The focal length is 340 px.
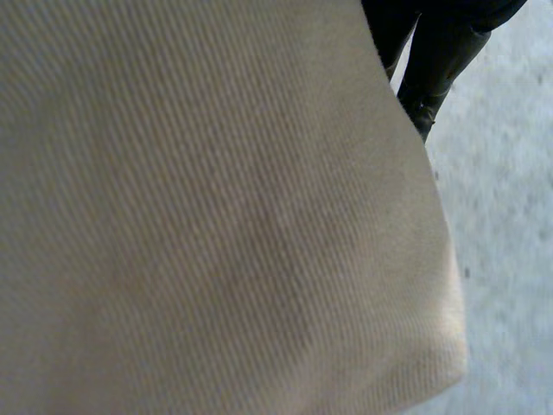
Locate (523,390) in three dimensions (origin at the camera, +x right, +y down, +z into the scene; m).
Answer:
(0.291, 0.216, 0.393)

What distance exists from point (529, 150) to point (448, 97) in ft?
0.425

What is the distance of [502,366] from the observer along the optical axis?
401 millimetres

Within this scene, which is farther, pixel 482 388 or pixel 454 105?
pixel 454 105

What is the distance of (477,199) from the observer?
45.2 centimetres

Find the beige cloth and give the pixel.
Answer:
(216, 208)

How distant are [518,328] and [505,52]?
1.278 feet

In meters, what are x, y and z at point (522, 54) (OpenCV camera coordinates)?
(0.366, -0.221, 0.496)

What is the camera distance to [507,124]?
1.552ft

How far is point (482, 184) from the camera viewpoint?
456 millimetres

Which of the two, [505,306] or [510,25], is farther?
[510,25]

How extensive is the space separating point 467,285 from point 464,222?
81mm

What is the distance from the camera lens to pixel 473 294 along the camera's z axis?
42.3 cm

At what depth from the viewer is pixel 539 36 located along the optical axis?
501mm

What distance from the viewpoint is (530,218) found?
1.441 ft

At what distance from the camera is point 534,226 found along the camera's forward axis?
0.436 metres

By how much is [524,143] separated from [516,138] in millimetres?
12
